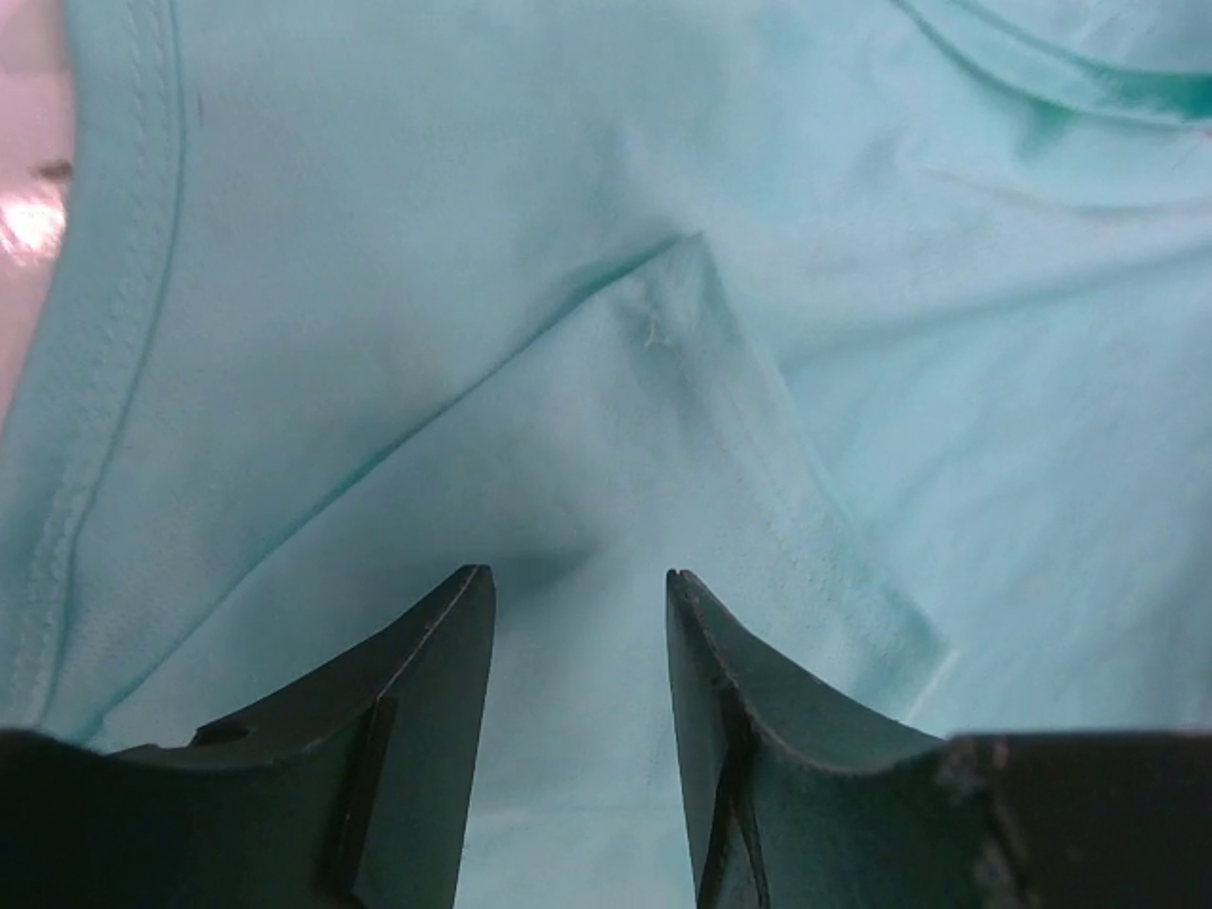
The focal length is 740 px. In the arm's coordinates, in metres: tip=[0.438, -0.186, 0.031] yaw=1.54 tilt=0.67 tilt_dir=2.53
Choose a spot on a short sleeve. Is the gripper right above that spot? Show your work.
Short sleeve: pixel (777, 474)
Where the gripper would land: (552, 554)
Error right in the picture ≈ 0.062 m
Error up in the picture ≈ 0.009 m
Picture right, in the arm's axes = (cos(yaw), sin(yaw)) = (cos(1.54), sin(1.54)) = (0.031, 1.000)
Picture up, in the arm's axes = (-sin(yaw), cos(yaw)) = (-1.000, 0.031)
Move = error right * picture right + error up * picture up = 0.062 * (0.031, 1.000) + 0.009 * (-1.000, 0.031) = (-0.007, 0.062) m
Goal = tip + move = (0.438, -0.186) + (-0.007, 0.062) = (0.431, -0.124) m
Distance to move = sqrt((-0.007)^2 + 0.062^2) = 0.062 m
Lined up (within 0.02 m)? 0.062 >= 0.02, so no
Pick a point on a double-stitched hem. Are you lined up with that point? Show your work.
Double-stitched hem: pixel (135, 286)
Where the gripper would land: (552, 554)
Error right in the picture ≈ -0.070 m
Error up in the picture ≈ 0.059 m
Picture right, in the arm's axes = (cos(yaw), sin(yaw)) = (cos(1.54), sin(1.54)) = (0.031, 1.000)
Picture up, in the arm's axes = (-sin(yaw), cos(yaw)) = (-1.000, 0.031)
Move = error right * picture right + error up * picture up = -0.070 * (0.031, 1.000) + 0.059 * (-1.000, 0.031) = (-0.061, -0.068) m
Goal = tip + move = (0.438, -0.186) + (-0.061, -0.068) = (0.377, -0.254) m
Distance to move = sqrt((-0.061)^2 + (-0.068)^2) = 0.091 m
Lined up (within 0.02 m)? 0.091 >= 0.02, so no
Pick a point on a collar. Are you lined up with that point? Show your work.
Collar: pixel (1061, 59)
Where the gripper would land: (552, 554)
Error right in the picture ≈ 0.144 m
Error up in the picture ≈ 0.111 m
Picture right, in the arm's axes = (cos(yaw), sin(yaw)) = (cos(1.54), sin(1.54)) = (0.031, 1.000)
Picture up, in the arm's axes = (-sin(yaw), cos(yaw)) = (-1.000, 0.031)
Move = error right * picture right + error up * picture up = 0.144 * (0.031, 1.000) + 0.111 * (-1.000, 0.031) = (-0.107, 0.147) m
Goal = tip + move = (0.438, -0.186) + (-0.107, 0.147) = (0.331, -0.039) m
Distance to move = sqrt((-0.107)^2 + 0.147^2) = 0.182 m
Lined up (within 0.02 m)? 0.182 >= 0.02, so no
